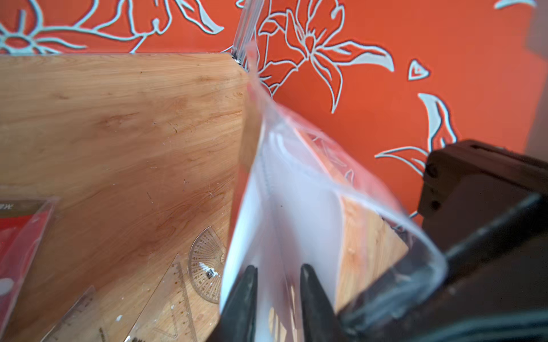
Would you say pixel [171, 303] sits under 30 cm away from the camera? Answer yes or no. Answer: yes
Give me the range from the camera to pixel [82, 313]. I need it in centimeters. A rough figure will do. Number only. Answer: 18
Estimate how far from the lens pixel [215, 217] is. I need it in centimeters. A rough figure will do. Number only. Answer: 29
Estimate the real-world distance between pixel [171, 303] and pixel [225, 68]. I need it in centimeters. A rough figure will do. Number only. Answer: 50
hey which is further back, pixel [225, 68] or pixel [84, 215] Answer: pixel [225, 68]
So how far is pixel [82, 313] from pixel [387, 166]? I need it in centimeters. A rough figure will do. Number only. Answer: 59
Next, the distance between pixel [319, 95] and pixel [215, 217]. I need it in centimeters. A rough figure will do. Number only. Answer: 42
